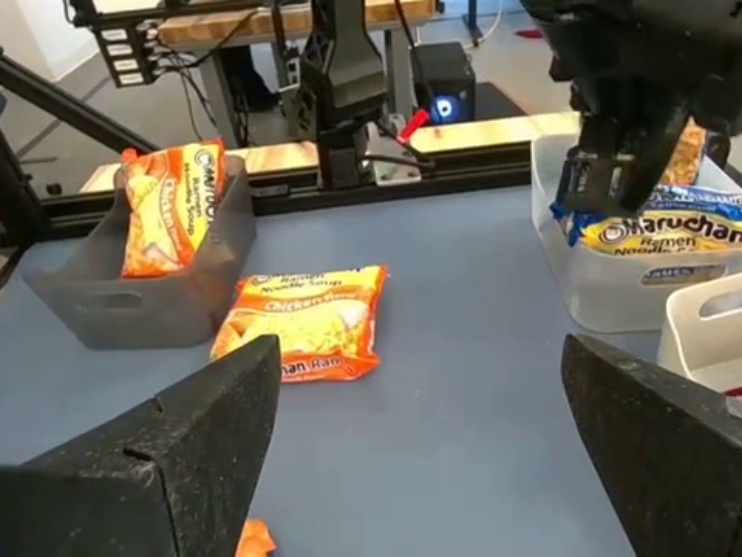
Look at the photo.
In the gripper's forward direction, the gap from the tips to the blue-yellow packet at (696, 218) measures 216 millimetres.
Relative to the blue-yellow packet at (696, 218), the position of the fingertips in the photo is lower.
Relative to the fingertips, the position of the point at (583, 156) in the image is higher.
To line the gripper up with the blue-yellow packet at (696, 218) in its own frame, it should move 184 millimetres to the right and 23 millimetres down.
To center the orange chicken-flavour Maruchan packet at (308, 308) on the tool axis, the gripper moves 71 millimetres to the left and 102 millimetres down.
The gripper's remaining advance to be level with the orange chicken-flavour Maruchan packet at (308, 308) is 253 millimetres.
